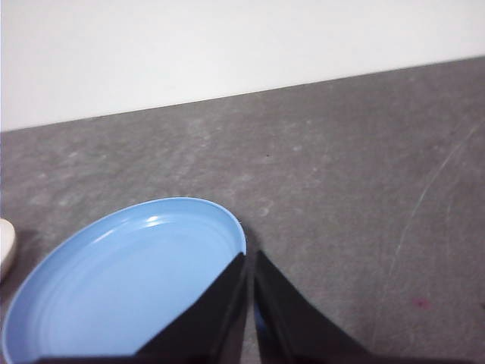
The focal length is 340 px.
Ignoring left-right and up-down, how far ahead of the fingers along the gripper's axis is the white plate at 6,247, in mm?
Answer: 212 millimeters
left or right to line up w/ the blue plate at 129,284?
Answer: left
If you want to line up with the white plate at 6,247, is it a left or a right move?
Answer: left
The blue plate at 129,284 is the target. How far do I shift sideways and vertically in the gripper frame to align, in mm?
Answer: left by 107 millimeters; down by 124 millimeters
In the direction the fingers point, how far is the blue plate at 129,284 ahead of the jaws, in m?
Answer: 0.147 meters
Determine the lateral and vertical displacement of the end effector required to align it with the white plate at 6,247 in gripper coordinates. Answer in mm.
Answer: left by 259 millimeters; down by 127 millimeters
